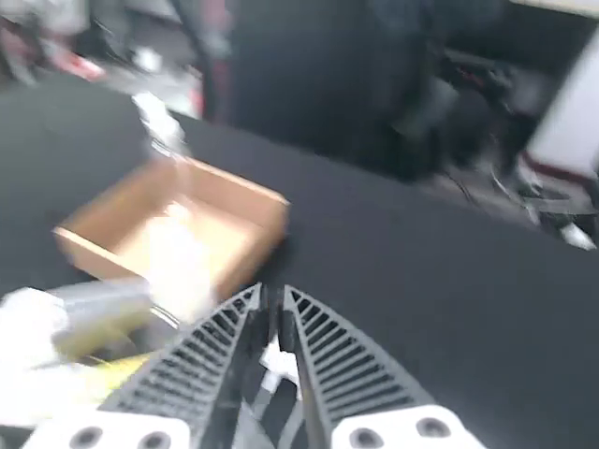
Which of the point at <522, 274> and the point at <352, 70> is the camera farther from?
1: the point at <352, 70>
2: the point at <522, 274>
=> 1
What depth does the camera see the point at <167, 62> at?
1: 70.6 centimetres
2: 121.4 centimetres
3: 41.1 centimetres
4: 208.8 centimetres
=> 4
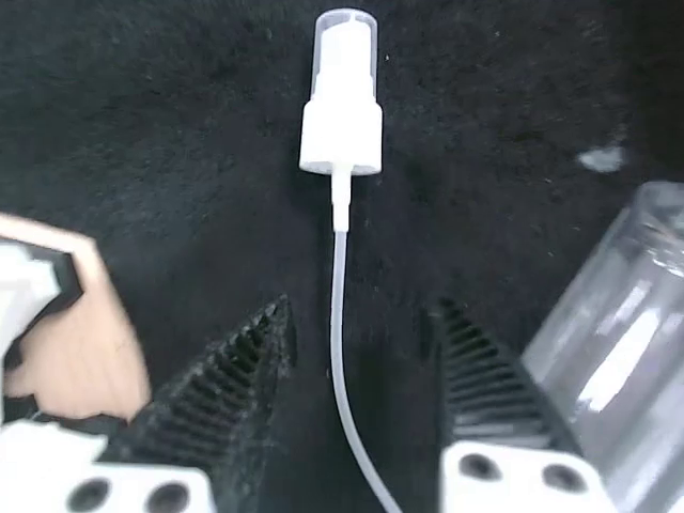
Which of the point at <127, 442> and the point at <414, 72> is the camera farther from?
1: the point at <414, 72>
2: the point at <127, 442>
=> 1
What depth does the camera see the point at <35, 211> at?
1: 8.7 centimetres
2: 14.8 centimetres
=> 2
